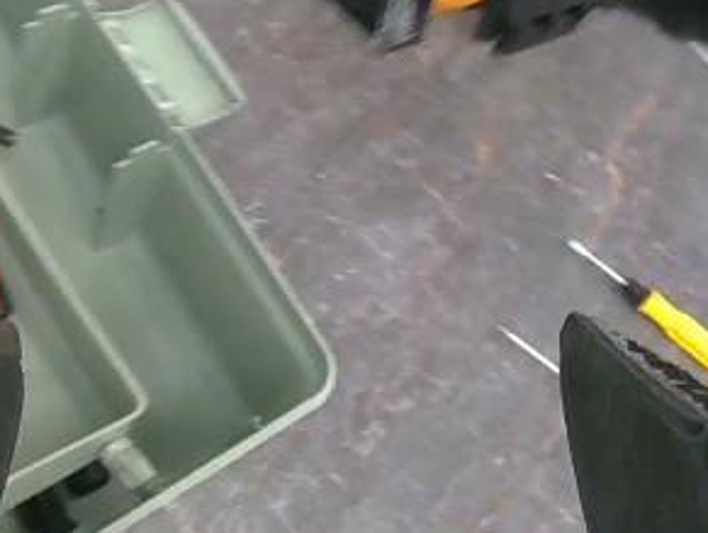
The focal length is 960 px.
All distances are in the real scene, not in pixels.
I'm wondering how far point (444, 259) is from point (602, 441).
My estimate is 21.2 inches.
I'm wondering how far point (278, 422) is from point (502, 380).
My estimate is 8.9 inches.
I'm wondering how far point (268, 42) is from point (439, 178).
My estimate is 6.4 inches.
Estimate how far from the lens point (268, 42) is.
Point (268, 42) sits about 27.7 inches away.
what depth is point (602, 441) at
5.1 inches.
